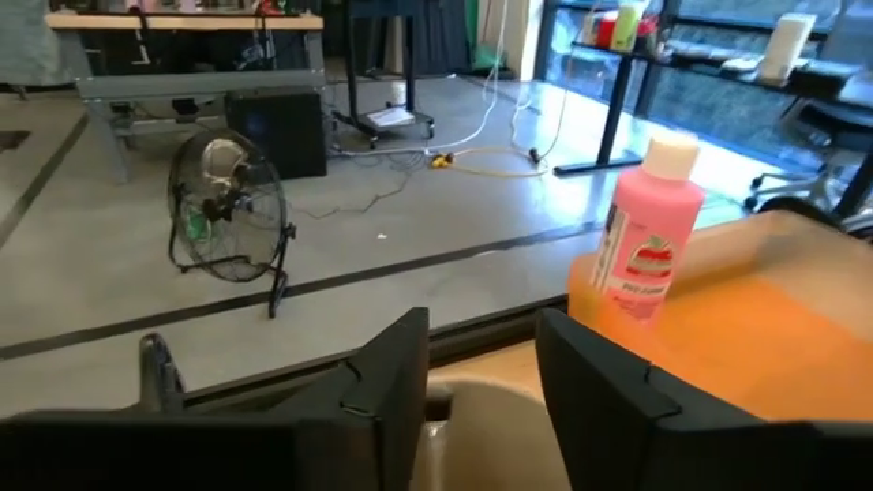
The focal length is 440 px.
The hand-frame displacement from the fingertips to the beige cup is 0 inches to the right, 2 inches down and 1 inch forward.
The side offset from the fingertips to the pink bottle works out to 4 inches to the right.
The pink bottle lies ahead of the gripper tips, along the gripper axis, by 6 inches.
